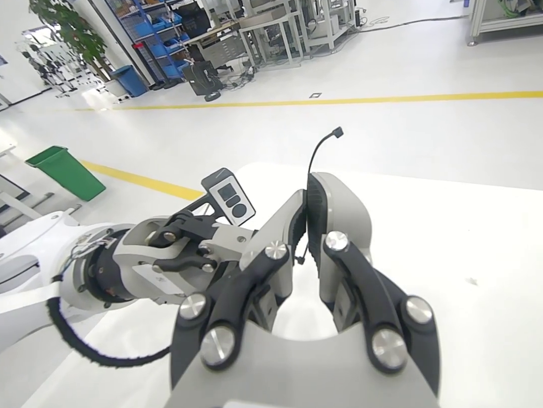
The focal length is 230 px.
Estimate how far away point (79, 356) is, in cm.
34.4
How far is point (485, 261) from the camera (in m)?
0.298
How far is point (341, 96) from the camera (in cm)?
237.2
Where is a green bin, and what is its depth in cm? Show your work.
Position in the image: (66, 172)
Endpoints: (59, 184), (76, 159)
Size in the image = √((76 − 59)² + (184 − 159)²) = 30 px
Real size ≈ 25.2 cm
Distance from the camera = focal length × real size ÷ size in the image = 230 × 25.2 ÷ 30 = 193.2 cm
